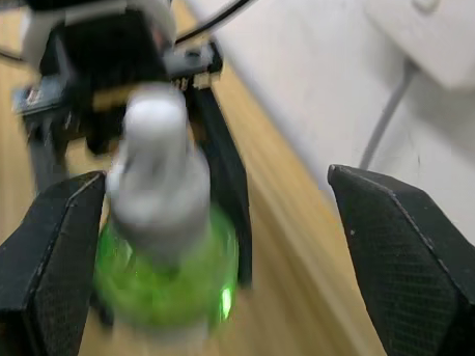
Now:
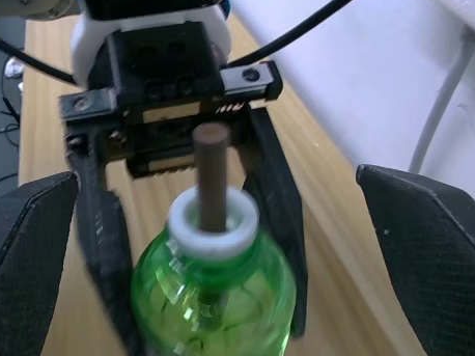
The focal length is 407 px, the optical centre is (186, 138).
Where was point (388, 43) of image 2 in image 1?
[341, 62]
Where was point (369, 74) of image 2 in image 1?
[323, 87]
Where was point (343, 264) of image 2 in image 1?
[300, 256]
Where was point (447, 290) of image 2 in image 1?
on the gripper
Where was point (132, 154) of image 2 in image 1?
moved
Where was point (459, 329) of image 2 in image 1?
on the gripper
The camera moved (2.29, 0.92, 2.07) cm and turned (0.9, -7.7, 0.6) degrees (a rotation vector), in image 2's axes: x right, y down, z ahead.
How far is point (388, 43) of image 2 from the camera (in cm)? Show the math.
In image 1: (341, 62)
Lens distortion: small
Corrected for the turn = (341, 62) rotated by (-0.9, 7.7, -0.6) degrees = (406, 62)
Shift in y = 62 - 43 = 19 px
Pixels from centre = 62 - 138 = -76 px
Depth = (focal length * move down - pixels from centre * move ahead) / shift = (407 * 0.92 - (-76) * 2.07) / 19 = (374.44 - (-157.32)) / 19 = 531.76 / 19 = 28.0 cm
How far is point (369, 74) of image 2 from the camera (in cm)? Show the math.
In image 1: (323, 87)
Lens distortion: small
Corrected for the turn = (323, 87) rotated by (-0.9, 7.7, -0.6) degrees = (386, 89)
Shift in x = 386 - 369 = 17 px
Pixels from centre = 386 - 186 = 200 px
Depth = (focal length * move right - pixels from centre * move ahead) / shift = (407 * 2.29 - 200 * 2.07) / 17 = (932.03 - 414) / 17 = 518.03 / 17 = 30.5 cm
